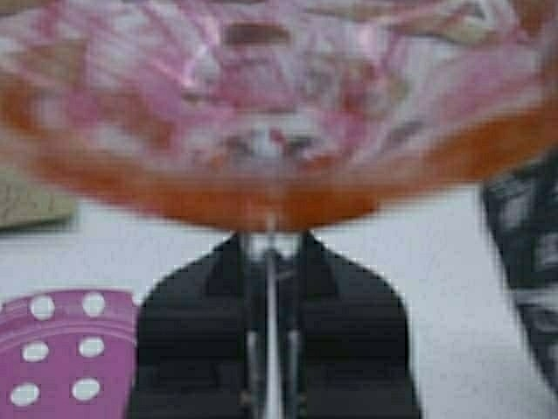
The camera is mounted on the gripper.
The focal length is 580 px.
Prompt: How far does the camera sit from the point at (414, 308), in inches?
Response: 17.9in

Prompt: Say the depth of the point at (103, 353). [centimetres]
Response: 39.2cm

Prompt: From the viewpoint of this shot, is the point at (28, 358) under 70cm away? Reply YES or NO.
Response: YES

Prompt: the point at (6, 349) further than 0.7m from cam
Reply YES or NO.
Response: NO

